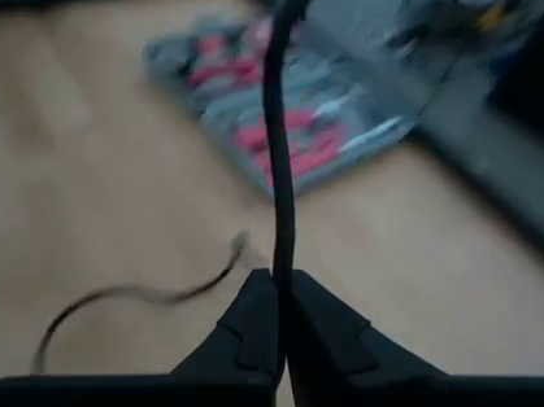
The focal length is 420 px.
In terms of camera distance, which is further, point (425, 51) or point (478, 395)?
point (425, 51)

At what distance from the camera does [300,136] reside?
0.437 metres

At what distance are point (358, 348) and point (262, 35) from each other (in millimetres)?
524

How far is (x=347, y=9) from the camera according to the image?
2.586 metres

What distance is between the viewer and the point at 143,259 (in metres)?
0.330

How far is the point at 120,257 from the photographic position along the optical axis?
32.7 centimetres

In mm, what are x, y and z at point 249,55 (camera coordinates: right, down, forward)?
(-28, -180, 514)

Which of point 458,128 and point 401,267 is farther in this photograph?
point 458,128

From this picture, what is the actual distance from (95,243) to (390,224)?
267 mm

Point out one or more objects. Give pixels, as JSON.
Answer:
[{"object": "cord", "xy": [278, 259]}]

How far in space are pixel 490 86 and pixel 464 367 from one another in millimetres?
2294

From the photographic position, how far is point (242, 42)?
0.533 meters

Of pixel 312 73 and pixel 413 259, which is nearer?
pixel 413 259

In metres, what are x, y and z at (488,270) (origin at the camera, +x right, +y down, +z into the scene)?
(0.198, 0.062, 0.398)

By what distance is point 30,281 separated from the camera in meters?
0.298

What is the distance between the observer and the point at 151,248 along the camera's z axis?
0.338 metres

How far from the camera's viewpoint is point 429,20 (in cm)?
265.0

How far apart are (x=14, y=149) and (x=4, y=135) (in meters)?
0.022
